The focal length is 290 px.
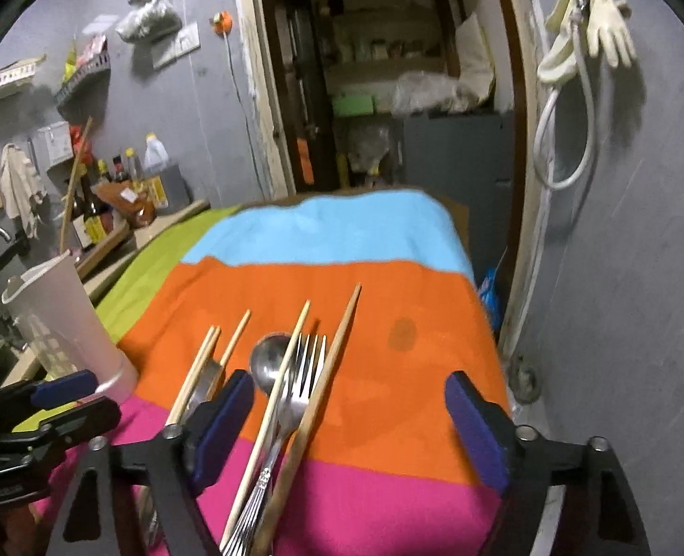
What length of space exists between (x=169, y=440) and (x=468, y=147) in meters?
1.139

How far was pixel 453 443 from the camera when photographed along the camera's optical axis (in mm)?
126

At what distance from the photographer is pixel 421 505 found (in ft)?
0.327

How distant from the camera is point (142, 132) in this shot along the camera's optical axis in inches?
25.87

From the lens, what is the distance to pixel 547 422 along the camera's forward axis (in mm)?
701

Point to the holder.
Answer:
(64, 321)

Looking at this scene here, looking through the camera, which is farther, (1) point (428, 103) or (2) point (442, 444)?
(1) point (428, 103)

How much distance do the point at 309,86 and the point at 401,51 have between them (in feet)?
2.575

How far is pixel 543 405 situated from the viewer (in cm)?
75.1

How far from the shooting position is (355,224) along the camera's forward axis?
0.352 m

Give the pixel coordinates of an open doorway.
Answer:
[387,100]

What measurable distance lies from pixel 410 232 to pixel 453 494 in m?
0.265

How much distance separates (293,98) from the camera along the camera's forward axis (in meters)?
1.225

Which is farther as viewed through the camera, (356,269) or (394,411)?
(356,269)

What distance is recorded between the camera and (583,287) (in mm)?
575

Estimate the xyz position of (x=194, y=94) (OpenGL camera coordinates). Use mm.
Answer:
(-407, 514, -597)

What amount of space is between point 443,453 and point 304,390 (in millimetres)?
92

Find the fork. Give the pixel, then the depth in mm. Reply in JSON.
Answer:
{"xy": [298, 394], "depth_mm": 167}

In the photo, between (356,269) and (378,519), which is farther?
(356,269)

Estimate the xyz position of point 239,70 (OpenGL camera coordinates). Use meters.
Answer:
(-0.265, 0.539, -0.565)
